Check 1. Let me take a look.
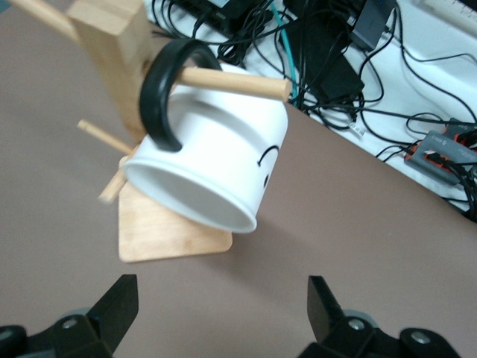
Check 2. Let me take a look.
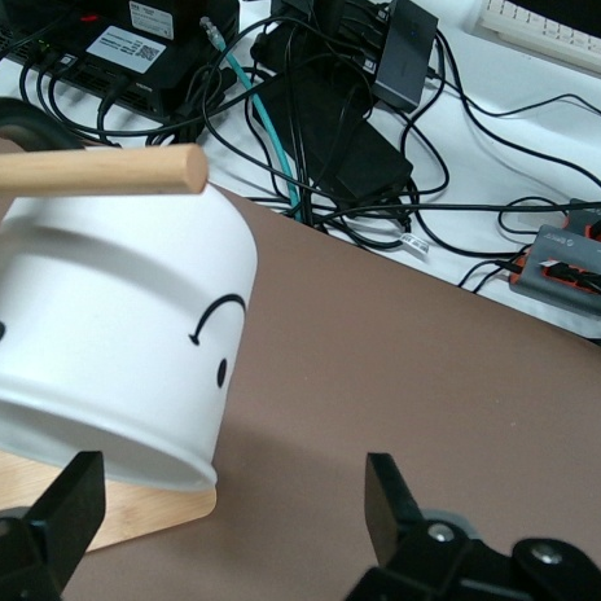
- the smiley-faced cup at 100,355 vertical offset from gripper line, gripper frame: 51 millimetres up
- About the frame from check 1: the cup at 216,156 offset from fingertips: 3 millimetres left, 76 millimetres up and 5 millimetres forward
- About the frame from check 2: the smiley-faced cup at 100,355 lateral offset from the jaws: 31 millimetres left
